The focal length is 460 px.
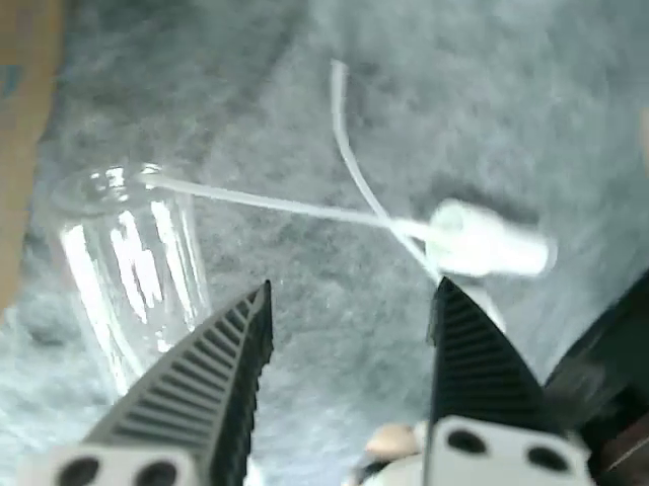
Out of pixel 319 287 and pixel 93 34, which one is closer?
pixel 93 34

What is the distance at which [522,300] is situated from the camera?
0.18 m

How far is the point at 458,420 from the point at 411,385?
13.7 cm

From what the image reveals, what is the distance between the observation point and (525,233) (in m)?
0.17

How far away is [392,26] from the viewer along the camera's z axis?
5.15 inches

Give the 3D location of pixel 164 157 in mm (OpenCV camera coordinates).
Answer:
(-52, -29, 149)

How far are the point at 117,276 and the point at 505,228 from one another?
14.5 centimetres

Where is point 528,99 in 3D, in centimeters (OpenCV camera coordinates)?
(6.4, -4.6, 14.3)

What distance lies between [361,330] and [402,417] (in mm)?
60

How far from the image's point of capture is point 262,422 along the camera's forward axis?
220 mm

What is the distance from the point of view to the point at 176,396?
89 mm

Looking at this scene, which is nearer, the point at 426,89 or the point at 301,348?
the point at 426,89

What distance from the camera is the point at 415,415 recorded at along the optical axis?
8.62 inches

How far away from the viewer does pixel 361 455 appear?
23.5 cm

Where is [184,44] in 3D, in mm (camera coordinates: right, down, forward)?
(-40, -58, 132)

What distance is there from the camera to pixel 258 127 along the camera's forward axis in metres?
0.14

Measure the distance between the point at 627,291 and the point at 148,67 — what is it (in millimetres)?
192

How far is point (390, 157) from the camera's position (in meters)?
0.15

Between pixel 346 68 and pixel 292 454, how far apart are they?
0.620ft

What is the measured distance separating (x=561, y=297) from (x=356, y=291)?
0.08 m

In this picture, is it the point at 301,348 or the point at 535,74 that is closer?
the point at 535,74
